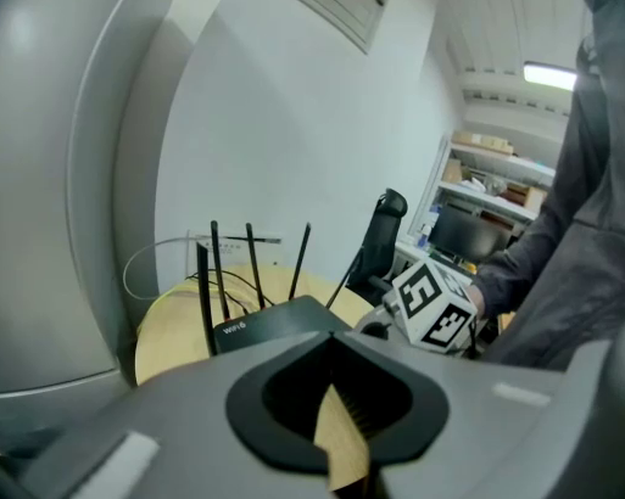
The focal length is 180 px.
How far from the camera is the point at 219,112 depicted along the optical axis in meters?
0.386

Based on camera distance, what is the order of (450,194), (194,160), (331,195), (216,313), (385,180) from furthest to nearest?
(450,194), (385,180), (331,195), (194,160), (216,313)

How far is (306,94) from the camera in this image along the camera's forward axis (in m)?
0.478

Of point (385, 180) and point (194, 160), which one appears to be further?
point (385, 180)

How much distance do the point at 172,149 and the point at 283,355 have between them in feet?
1.743

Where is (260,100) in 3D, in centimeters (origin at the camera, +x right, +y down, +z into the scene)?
(-15.3, -41.5, 42.3)

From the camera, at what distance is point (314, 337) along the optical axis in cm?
9.7

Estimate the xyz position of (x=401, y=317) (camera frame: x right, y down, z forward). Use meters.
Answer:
(0.109, 0.085, 0.205)

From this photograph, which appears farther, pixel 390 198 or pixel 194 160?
pixel 390 198

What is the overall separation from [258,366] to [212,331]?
0.205m

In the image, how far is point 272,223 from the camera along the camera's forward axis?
2.055 ft

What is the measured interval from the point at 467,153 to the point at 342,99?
174.4 cm

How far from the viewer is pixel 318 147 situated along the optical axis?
59.5cm

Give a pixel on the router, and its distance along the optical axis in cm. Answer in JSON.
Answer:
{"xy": [269, 324], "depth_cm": 33.1}

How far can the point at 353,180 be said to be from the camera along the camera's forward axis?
0.756 meters

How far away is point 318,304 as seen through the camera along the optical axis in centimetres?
43.2

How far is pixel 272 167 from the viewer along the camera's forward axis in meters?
0.540

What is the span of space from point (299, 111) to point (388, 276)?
56.05 inches
